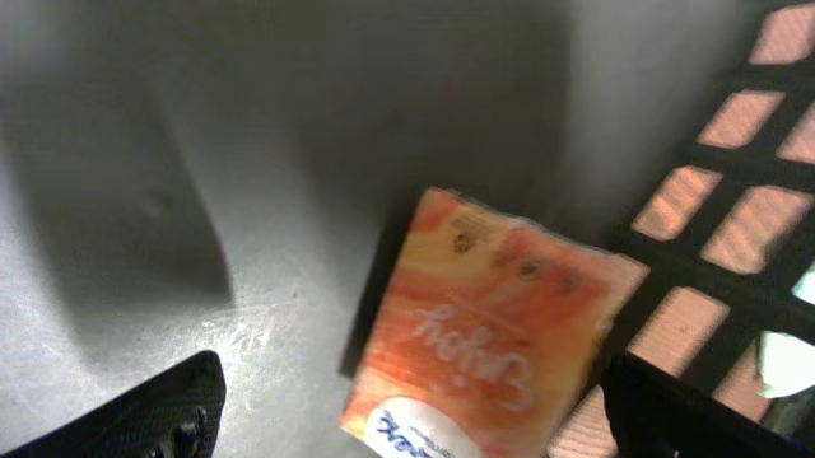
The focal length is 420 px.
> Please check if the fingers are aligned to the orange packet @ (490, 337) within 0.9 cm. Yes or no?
No.
